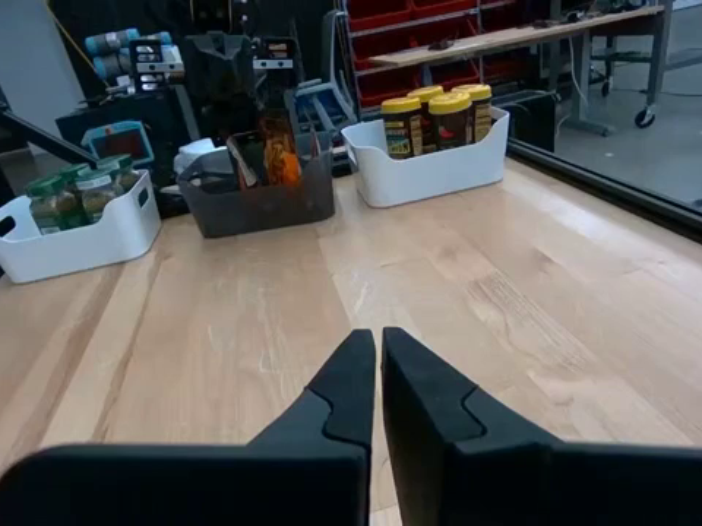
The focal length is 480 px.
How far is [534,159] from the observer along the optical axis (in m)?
0.64

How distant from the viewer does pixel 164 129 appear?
8.297 ft

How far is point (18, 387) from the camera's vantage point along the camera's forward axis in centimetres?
38.2

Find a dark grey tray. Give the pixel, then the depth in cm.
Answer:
(262, 203), 57.9 cm

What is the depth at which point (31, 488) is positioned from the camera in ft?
0.12

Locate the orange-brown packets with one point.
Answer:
[269,158]

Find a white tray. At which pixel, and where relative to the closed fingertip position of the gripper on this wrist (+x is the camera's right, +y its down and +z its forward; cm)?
[429, 174], offset (8.8, -12.6, 47.2)

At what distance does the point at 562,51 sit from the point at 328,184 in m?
4.11

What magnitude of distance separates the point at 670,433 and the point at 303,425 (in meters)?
0.27

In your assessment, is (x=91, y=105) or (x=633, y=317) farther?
(x=91, y=105)

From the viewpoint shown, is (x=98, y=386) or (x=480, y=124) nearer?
(x=98, y=386)

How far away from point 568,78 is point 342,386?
15.141 ft

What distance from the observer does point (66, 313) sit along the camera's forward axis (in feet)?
1.60

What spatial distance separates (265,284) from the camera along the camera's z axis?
0.47 meters

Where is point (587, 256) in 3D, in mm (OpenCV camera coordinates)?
(205, -6, 421)

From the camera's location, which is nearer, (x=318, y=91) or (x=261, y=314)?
(x=261, y=314)

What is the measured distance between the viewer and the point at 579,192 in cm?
54.1

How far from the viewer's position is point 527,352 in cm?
32.5

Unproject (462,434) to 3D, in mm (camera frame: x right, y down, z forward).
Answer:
(14, 22, 62)

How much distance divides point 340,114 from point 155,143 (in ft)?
3.84
